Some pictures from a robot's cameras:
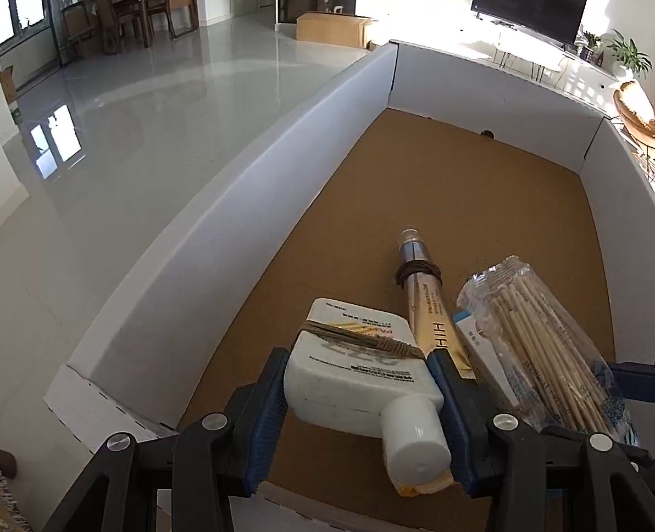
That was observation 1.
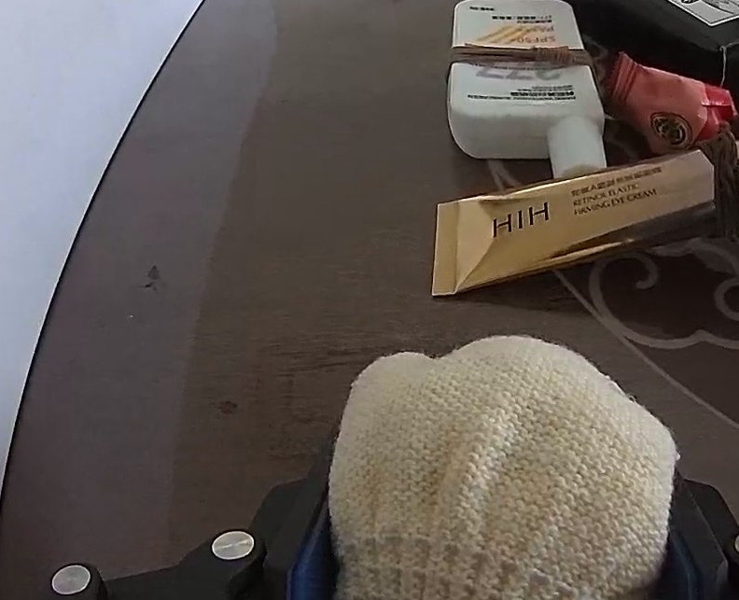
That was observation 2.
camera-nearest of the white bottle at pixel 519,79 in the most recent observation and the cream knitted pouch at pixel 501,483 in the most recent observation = the cream knitted pouch
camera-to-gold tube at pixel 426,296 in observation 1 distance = 18.4 cm
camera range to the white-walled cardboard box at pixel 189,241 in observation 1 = 14.5 cm
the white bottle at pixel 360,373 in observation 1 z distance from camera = 9.3 cm
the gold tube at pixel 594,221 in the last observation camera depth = 13.6 cm
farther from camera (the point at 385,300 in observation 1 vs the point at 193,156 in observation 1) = the point at 193,156 in observation 1
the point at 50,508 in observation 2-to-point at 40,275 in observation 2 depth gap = 3.4 cm
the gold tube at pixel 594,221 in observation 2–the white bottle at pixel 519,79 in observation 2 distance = 6.5 cm
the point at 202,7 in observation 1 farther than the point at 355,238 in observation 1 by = 260.1 cm
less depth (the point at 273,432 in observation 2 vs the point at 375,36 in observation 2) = the point at 273,432 in observation 2
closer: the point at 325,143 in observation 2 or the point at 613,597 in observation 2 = the point at 613,597 in observation 2
